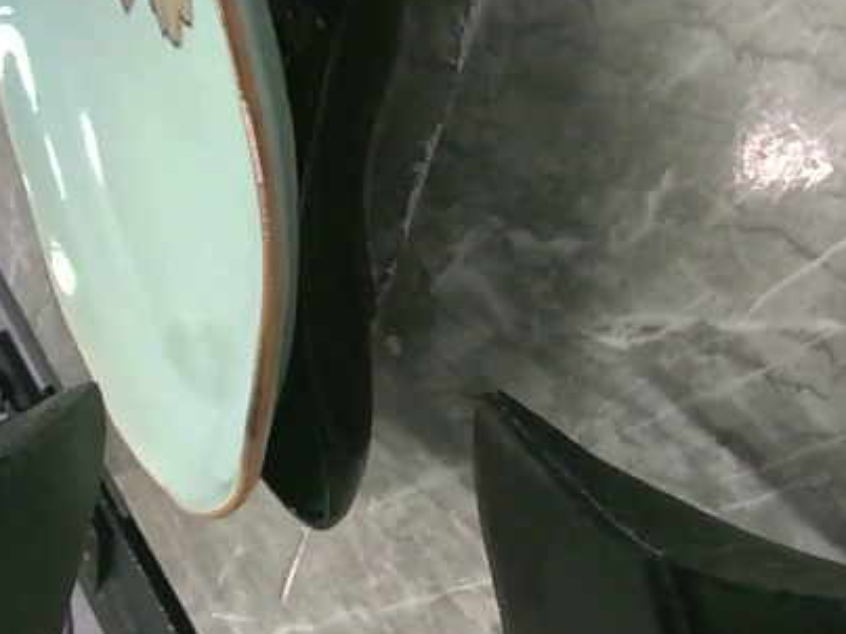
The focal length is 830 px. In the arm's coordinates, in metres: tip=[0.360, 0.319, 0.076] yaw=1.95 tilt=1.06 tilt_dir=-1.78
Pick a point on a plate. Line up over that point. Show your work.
Plate: at (135, 47)
Going straight down, the gripper lands at: (281, 406)
Error right in the picture: about -0.082 m
Error up in the picture: about 0.056 m
Picture right, in the arm's axes = (cos(yaw), sin(yaw)) = (cos(1.95), sin(1.95)) = (-0.370, 0.929)
Picture up, in the arm's axes = (-sin(yaw), cos(yaw)) = (-0.929, -0.370)
Move = error right * picture right + error up * picture up = -0.082 * (-0.370, 0.929) + 0.056 * (-0.929, -0.370) = (-0.022, -0.097) m
Target = tip + move = (0.360, 0.319) + (-0.022, -0.097) = (0.338, 0.222) m
Length of the move = sqrt((-0.022)^2 + (-0.097)^2) = 0.099 m
Lined up already (within 0.02 m)? 0.099 >= 0.02, so no
